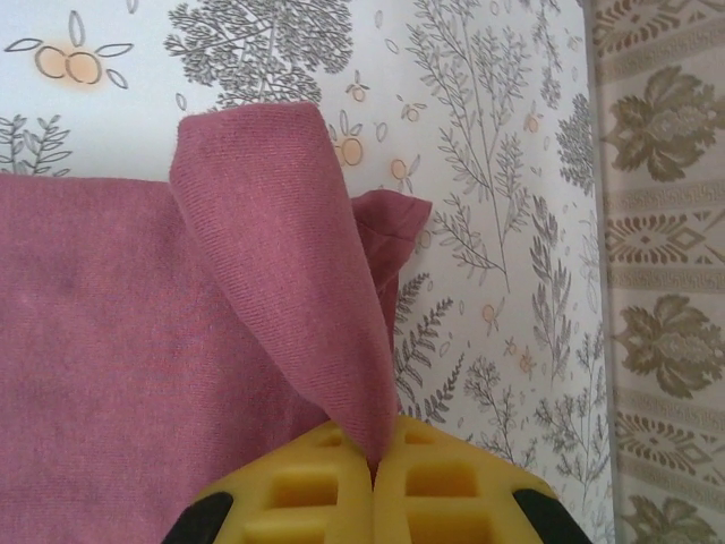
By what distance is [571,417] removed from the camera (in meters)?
0.269

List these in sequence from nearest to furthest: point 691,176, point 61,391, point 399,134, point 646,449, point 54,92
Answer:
point 61,391 → point 54,92 → point 399,134 → point 691,176 → point 646,449

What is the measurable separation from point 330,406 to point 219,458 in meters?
0.040

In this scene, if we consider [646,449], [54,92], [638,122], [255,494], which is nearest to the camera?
[255,494]

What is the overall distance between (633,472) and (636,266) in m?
0.152

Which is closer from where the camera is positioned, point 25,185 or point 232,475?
point 232,475

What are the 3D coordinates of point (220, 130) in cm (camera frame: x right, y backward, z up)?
(-2.5, -7.5, 2.4)

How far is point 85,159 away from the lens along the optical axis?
13.7 cm

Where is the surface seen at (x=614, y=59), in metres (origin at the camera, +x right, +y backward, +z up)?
(0.166, -0.291, 0.141)

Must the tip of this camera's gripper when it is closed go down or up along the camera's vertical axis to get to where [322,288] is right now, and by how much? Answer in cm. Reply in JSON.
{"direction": "up", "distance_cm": 3.3}

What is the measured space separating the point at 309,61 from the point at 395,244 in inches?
3.15

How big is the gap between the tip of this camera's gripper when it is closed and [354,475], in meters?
0.026

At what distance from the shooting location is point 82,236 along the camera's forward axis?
3.94 inches

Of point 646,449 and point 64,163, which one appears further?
point 646,449

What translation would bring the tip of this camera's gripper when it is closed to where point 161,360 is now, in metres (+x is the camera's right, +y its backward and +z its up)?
(-0.048, -0.008, 0.015)

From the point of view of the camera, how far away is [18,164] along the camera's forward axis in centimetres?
12.8

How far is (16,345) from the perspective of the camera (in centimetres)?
9.4

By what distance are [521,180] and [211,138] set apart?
0.659ft

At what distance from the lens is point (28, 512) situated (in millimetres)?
92

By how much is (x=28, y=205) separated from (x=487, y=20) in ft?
0.715

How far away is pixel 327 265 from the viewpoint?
0.255 feet

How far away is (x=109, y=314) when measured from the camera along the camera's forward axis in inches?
3.92

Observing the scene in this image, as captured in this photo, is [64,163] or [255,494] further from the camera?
[64,163]

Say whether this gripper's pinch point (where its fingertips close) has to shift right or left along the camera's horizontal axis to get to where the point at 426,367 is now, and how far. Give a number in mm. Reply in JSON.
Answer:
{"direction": "right", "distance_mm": 27}

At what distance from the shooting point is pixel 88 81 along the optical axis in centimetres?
13.6

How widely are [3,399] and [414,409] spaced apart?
0.511 ft

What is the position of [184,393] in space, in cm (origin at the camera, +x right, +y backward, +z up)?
(-4.1, -10.0, -2.8)
